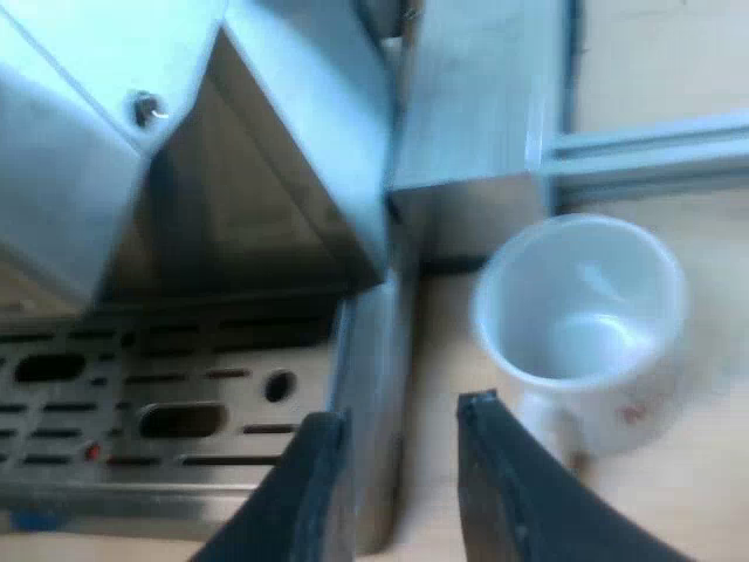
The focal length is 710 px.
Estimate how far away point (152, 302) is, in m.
0.435
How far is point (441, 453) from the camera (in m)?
0.385
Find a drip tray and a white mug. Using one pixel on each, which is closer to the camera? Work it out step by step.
Drip tray: at (155, 415), depth: about 39.7 cm
White mug: at (581, 299), depth: about 34.9 cm
Depths: 34.9 < 39.7
Closer: white mug
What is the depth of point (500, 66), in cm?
39.6
